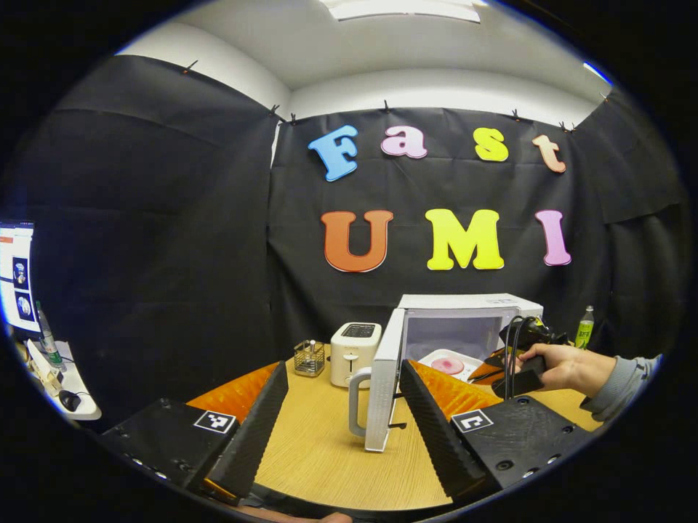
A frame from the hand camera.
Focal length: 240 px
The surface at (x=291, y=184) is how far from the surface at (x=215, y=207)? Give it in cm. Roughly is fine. approx 42 cm
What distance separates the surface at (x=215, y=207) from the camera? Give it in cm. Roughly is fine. It's roughly 81 cm from the lens.
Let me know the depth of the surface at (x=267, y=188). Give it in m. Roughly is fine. About 1.06 m.
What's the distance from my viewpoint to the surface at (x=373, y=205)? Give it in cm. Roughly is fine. Around 99 cm.
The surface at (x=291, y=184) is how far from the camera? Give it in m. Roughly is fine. About 1.08 m.
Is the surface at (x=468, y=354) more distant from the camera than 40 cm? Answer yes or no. yes
